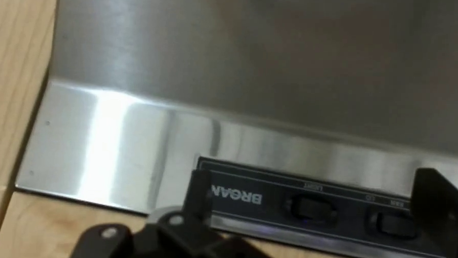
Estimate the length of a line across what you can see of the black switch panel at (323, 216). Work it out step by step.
Physical size ≈ 3.8 cm
Edge pixels: (317, 249), (330, 182)
Size in pixels = √((330 - 317)² + (249 - 182)²) = 68 px
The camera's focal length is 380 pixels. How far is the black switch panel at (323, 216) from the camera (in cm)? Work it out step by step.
Depth = focal length · physical size / size in pixels = 380 · 3.8 / 68 = 21.2 cm
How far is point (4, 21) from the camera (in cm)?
23.5
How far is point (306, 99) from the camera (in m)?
0.201
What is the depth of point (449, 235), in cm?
13.4
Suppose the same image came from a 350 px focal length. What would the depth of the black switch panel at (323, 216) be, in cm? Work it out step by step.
Depth = focal length · physical size / size in pixels = 350 · 3.8 / 68 = 19.6 cm
